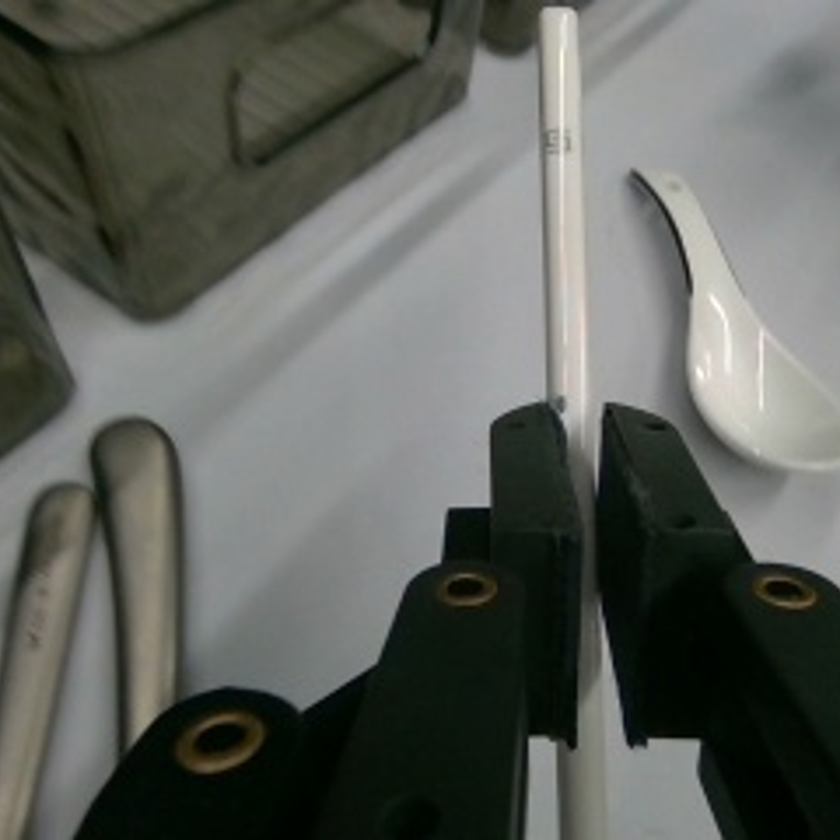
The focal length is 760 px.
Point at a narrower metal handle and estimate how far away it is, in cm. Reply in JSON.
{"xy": [61, 526], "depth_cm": 16.3}
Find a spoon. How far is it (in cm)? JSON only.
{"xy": [771, 411], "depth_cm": 22.7}
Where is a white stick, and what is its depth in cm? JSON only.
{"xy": [558, 180], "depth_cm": 12.6}
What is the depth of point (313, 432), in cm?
19.2
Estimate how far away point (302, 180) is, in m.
0.22
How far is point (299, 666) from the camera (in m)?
0.16
